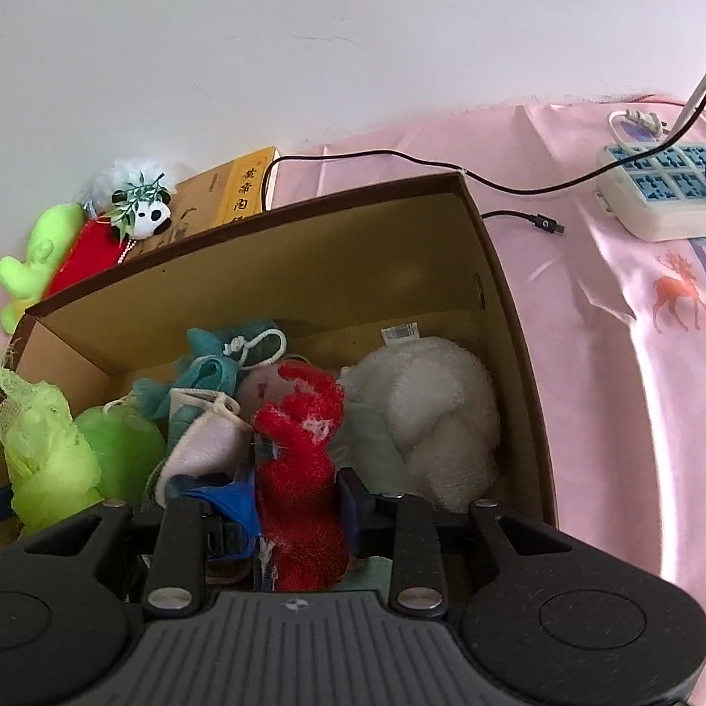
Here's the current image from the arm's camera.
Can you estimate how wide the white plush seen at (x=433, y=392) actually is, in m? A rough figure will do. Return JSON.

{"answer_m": 0.05}

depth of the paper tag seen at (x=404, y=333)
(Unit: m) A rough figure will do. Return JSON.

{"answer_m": 0.22}

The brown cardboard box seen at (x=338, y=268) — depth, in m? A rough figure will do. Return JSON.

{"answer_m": 0.24}

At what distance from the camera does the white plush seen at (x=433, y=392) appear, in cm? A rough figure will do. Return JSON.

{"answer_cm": 18}

